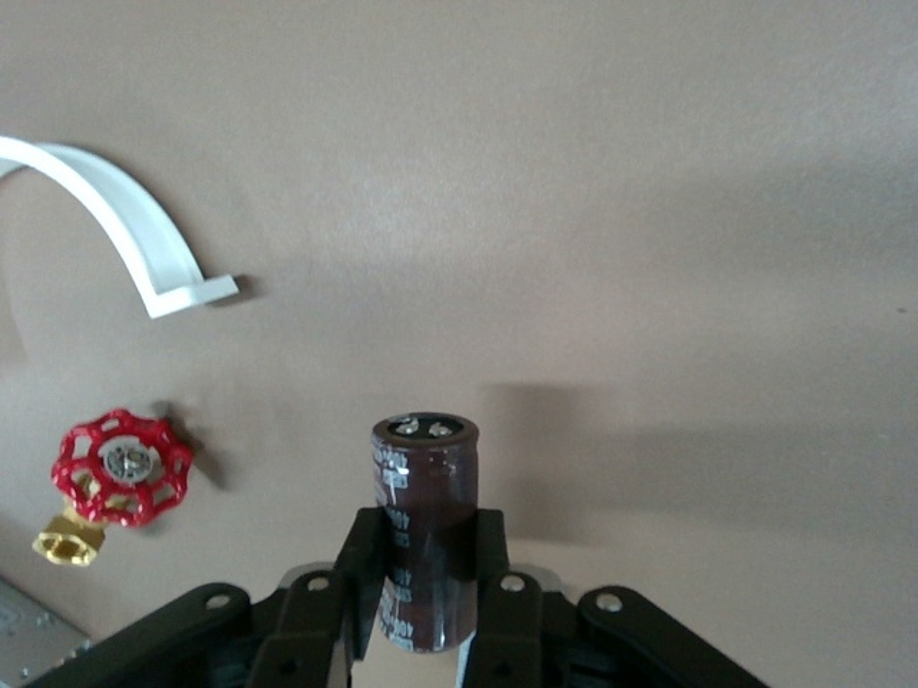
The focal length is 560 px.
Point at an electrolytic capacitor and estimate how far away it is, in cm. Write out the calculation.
Pixel: (426, 480)
Edges: (425, 412), (425, 651)
Size in pixels = 651 - 412 = 239 px
Real size ~ 6.6 cm
Depth = focal length * real size / size in pixels = 560 * 6.6 / 239 = 15.5 cm
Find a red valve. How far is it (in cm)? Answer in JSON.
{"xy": [122, 467], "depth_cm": 22.3}
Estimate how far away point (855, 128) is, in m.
0.15
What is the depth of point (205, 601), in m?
0.11
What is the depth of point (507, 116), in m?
0.18
